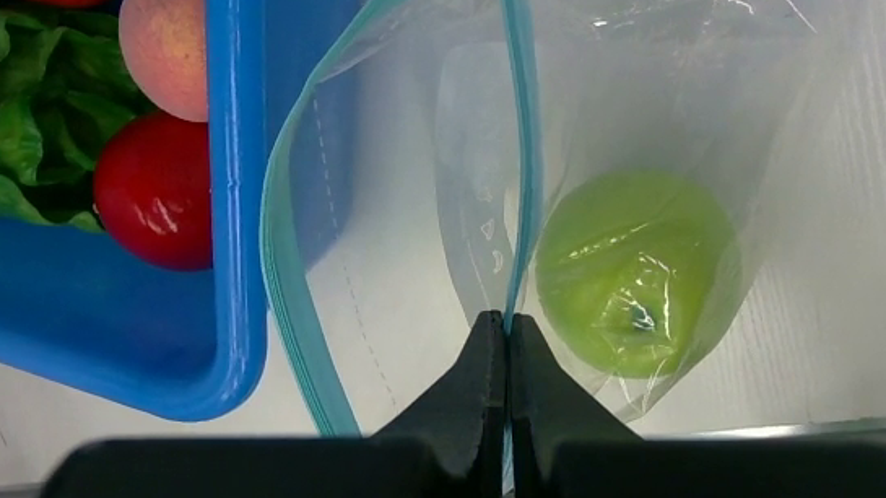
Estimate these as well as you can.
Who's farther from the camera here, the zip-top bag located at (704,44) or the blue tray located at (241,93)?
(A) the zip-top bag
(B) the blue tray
A
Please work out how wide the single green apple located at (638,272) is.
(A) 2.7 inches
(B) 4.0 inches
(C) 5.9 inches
A
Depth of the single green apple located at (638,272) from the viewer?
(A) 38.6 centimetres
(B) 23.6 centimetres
B
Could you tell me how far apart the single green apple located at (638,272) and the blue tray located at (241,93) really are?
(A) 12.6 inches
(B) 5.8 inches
B
